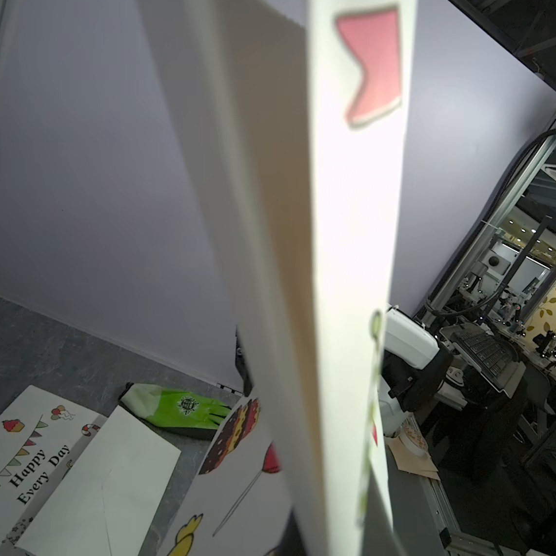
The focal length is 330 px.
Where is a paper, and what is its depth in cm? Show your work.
Location: (93, 518)
Edges: (67, 475), (146, 532)
Size in the image = sqrt((146 - 67)^2 + (532 - 475)^2) = 97 px
Physical size ≈ 14.0 cm
Distance = focal length * physical size / size in the image = 330 * 14.0 / 97 = 47.6 cm
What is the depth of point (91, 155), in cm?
64.9
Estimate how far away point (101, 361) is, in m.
0.676
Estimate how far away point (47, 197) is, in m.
0.662
